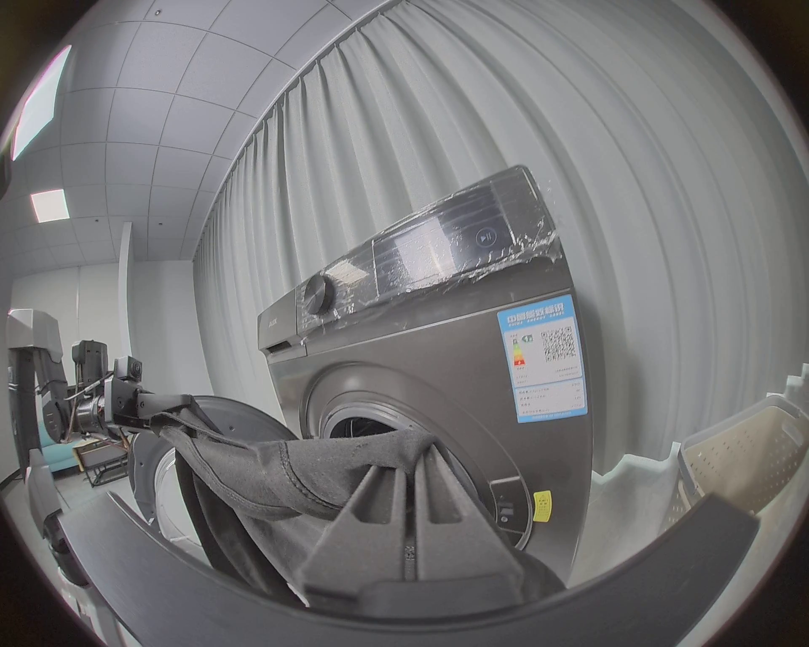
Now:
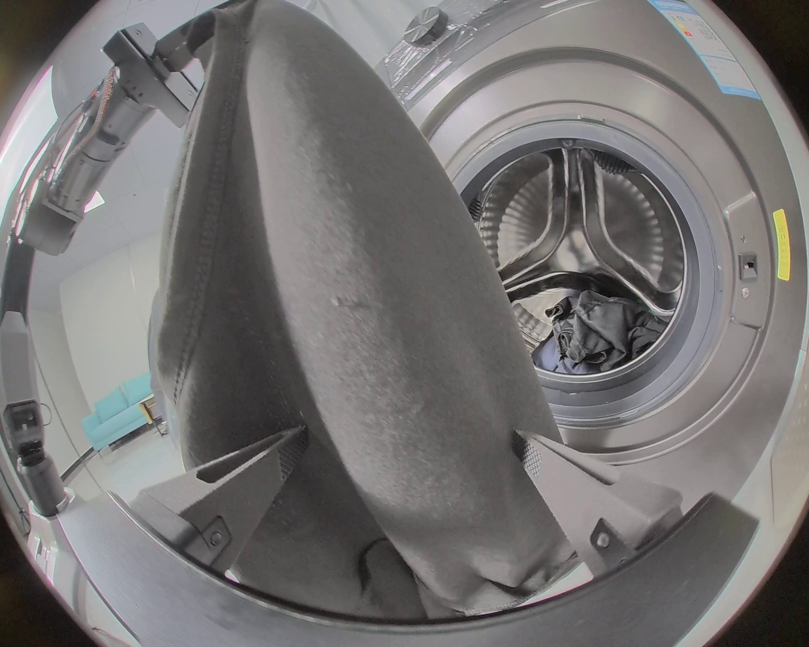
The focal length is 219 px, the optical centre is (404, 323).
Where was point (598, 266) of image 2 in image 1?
hidden
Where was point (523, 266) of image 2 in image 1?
hidden
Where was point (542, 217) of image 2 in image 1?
hidden
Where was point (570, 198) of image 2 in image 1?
hidden
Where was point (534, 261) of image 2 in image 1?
hidden
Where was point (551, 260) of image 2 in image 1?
hidden
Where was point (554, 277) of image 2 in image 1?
hidden
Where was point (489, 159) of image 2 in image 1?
[352, 414]
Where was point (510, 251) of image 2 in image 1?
hidden
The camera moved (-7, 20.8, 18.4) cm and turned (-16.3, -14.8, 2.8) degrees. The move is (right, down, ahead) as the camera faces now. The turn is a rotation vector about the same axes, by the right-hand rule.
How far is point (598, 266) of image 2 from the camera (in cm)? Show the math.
Same point in image 1: hidden, so can't triangulate
Depth ≈ 32.8 cm
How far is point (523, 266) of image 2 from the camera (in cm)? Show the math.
Same point in image 1: hidden, so can't triangulate
Depth ≈ 45.8 cm
